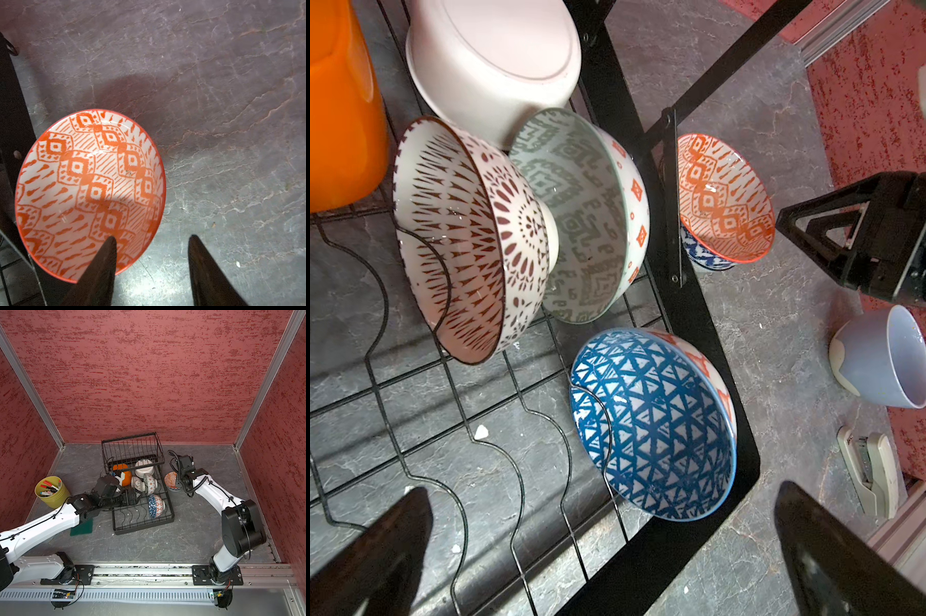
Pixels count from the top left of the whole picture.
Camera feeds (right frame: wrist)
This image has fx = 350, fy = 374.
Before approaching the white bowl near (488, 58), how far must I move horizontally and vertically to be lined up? Left by 62 mm, up by 117 mm.
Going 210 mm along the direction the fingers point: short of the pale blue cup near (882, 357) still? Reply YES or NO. YES.
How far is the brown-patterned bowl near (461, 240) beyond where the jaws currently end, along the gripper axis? 158 mm.
